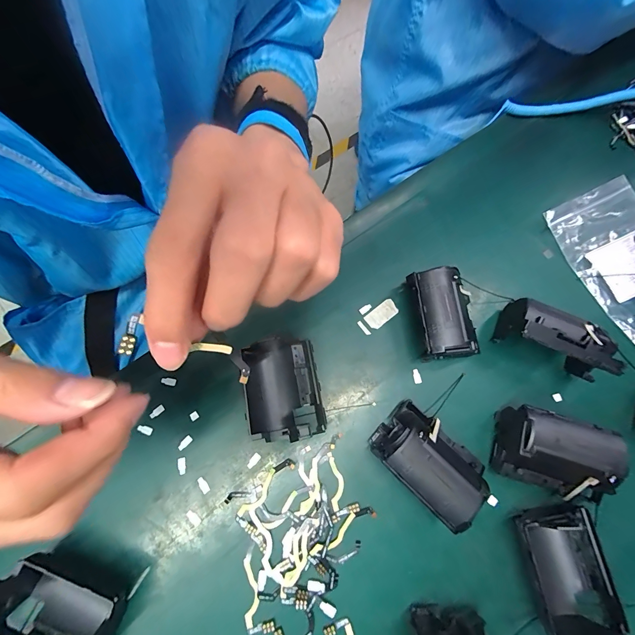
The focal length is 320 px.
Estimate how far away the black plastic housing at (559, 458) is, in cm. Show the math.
Opposite edges: (494, 433), (628, 475)
Physical span ≈ 9.6 cm
Span in pixels = √((628 − 494)² + (475 − 433)²) = 140 px
Depth = focal length × physical span ÷ span in pixels = 320 × 9.6 ÷ 140 = 21.9 cm
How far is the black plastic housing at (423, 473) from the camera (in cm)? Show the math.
Opposite edges: (388, 416), (480, 509)
Physical span ≈ 8.9 cm
Span in pixels = √((480 − 388)² + (509 − 416)²) = 131 px
Depth = focal length × physical span ÷ span in pixels = 320 × 8.9 ÷ 131 = 21.7 cm
